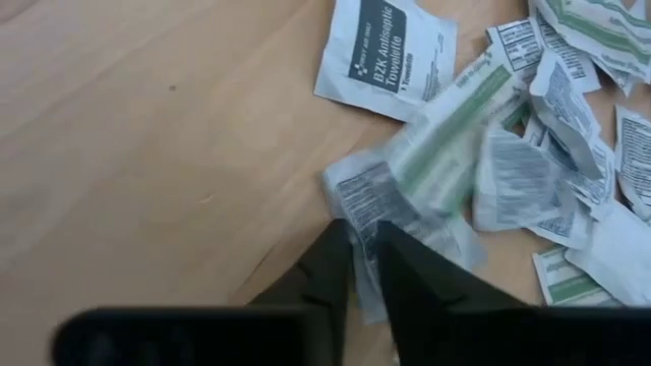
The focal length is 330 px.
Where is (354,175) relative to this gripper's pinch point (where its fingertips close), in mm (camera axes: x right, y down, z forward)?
(-1, -21, -2)

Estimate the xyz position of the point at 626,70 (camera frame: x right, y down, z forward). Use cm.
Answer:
(15.1, -5.7, 16.6)

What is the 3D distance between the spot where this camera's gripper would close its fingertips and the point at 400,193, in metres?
0.021

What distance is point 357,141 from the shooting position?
111 millimetres

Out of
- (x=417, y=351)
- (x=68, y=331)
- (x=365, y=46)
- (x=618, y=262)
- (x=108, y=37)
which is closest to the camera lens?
(x=68, y=331)

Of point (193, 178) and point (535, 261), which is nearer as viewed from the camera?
point (193, 178)

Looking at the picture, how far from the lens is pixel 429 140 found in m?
0.116

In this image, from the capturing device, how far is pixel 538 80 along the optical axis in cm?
13.7

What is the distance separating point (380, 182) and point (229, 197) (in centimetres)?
4.8

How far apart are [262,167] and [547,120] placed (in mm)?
119

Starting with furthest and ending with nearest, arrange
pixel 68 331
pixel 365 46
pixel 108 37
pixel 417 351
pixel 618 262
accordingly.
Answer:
pixel 618 262, pixel 365 46, pixel 108 37, pixel 417 351, pixel 68 331

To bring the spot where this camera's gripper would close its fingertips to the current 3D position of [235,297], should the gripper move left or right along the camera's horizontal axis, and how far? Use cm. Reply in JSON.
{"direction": "left", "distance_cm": 3.6}

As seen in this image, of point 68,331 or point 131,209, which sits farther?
point 131,209

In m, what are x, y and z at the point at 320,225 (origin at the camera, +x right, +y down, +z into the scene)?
(-0.002, 0.013, 0.103)

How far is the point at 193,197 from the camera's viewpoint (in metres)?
0.092

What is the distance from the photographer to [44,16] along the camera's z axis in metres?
0.085

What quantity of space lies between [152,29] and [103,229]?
57 mm

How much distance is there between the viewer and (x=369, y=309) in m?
0.105

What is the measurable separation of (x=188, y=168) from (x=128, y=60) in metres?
0.034

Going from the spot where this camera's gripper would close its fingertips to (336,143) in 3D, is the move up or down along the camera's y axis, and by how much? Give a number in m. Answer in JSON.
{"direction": "up", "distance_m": 0.031}

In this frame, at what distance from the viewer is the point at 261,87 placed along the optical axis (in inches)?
4.04

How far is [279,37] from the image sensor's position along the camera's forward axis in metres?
0.107

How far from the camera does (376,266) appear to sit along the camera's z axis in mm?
104

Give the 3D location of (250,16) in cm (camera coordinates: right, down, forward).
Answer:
(-2.4, -5.3, 10.4)

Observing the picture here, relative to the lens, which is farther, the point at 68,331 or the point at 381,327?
the point at 381,327
